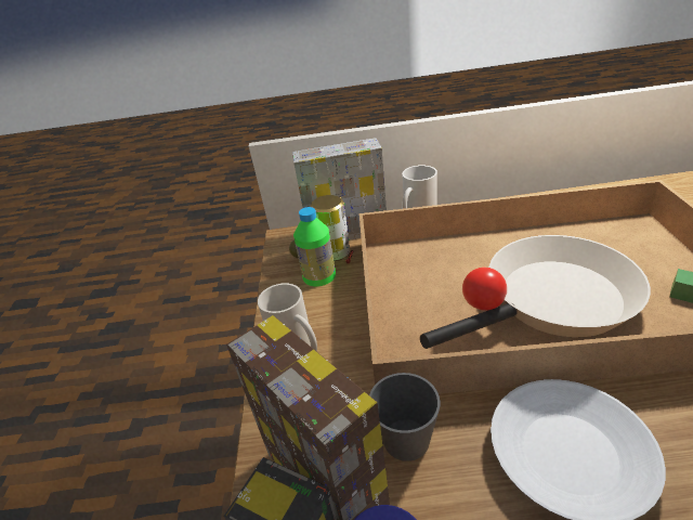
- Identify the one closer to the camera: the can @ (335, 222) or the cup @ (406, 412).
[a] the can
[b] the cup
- b
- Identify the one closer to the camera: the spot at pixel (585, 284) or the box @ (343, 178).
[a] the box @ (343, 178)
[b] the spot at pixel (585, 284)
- b
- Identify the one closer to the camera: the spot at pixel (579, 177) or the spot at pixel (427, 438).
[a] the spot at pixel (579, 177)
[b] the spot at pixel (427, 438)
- b
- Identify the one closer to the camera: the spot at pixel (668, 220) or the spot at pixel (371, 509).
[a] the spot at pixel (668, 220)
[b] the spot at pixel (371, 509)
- b
